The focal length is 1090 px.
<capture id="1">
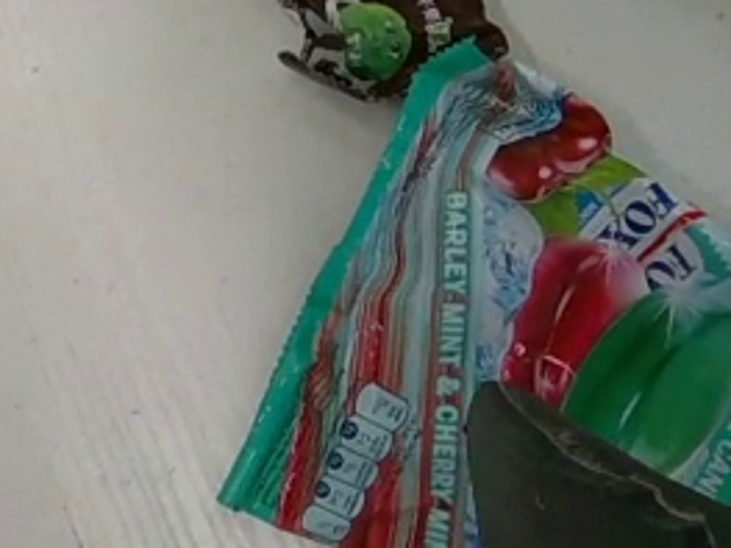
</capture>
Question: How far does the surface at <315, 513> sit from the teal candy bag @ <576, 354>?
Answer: 0.072 m

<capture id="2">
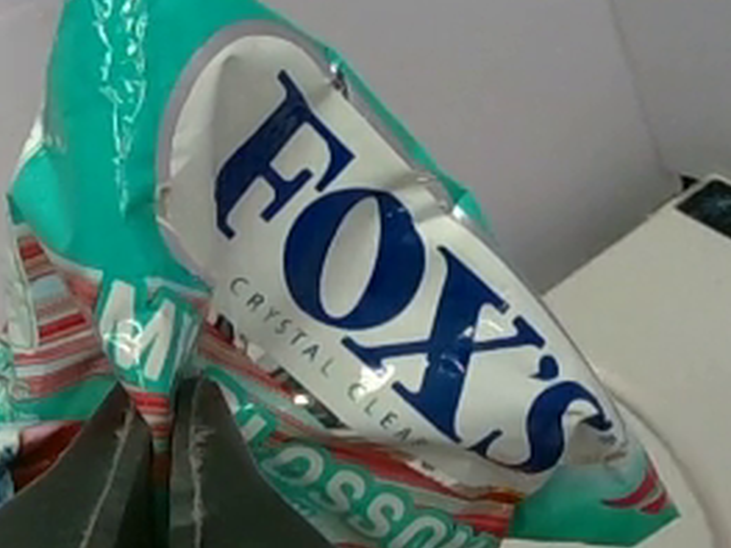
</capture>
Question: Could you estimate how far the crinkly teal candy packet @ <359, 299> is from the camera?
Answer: 0.148 m

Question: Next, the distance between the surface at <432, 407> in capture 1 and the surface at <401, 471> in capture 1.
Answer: 0.017 m

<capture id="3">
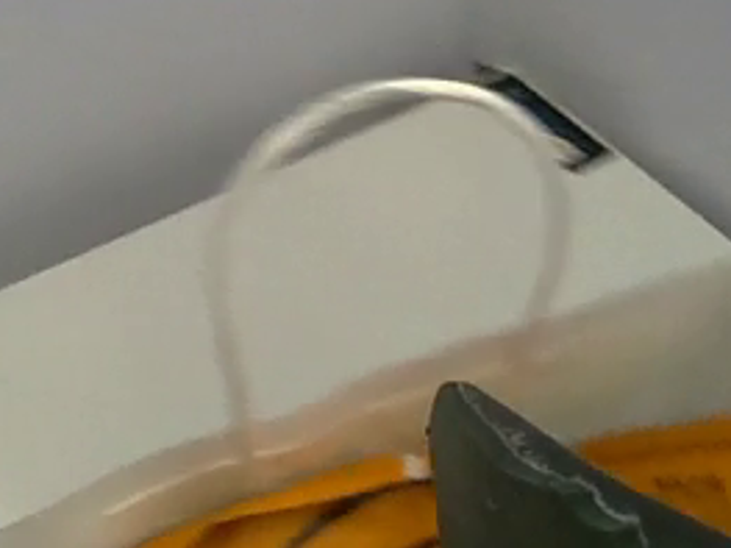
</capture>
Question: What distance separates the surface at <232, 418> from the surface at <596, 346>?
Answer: 0.347 m

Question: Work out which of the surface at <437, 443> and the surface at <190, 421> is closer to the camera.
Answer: The surface at <437, 443>

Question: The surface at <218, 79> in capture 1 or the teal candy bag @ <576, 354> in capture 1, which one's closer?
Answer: The teal candy bag @ <576, 354> in capture 1

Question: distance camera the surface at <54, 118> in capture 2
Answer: 0.132 m

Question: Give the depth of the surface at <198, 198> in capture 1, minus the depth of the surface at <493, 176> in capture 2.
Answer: -0.415 m

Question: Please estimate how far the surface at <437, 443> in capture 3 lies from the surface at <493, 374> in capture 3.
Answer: 0.120 m

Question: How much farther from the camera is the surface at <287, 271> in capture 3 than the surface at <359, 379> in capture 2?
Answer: 0.515 m

